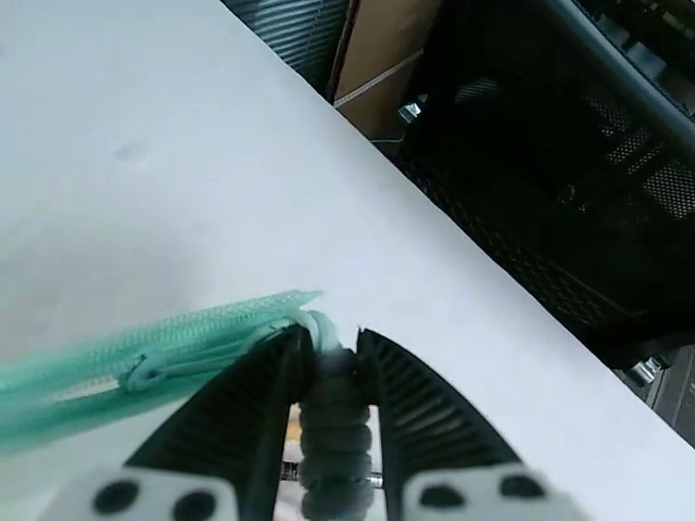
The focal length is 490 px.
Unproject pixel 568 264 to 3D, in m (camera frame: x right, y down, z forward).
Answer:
(0.262, 0.004, 0.614)

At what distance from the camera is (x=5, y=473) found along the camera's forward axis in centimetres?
26.5

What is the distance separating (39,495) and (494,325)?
14.21 inches

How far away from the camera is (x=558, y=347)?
1.534 ft

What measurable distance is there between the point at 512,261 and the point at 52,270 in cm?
53.0

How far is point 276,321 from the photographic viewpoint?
0.16 meters

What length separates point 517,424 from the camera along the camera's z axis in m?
0.41

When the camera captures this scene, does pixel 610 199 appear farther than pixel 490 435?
Yes

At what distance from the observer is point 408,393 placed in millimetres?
107

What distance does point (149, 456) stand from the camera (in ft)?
0.28

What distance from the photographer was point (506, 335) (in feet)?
1.48

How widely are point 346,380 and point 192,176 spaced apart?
0.34m

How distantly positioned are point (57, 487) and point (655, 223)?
532 millimetres

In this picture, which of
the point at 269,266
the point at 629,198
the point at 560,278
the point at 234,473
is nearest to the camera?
the point at 234,473

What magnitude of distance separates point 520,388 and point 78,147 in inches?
16.44

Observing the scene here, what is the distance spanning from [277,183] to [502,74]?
24.4 cm

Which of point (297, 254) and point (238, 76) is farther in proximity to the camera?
point (238, 76)

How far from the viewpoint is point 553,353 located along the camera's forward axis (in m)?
0.46

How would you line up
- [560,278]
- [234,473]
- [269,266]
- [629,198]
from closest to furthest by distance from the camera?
[234,473]
[269,266]
[629,198]
[560,278]

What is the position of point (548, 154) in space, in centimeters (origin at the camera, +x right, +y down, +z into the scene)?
(19.8, -11.1, 51.2)

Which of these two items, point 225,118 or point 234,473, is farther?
point 225,118

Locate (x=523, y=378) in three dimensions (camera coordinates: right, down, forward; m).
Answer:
(0.146, 0.104, 0.433)

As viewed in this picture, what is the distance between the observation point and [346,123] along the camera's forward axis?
0.53 meters
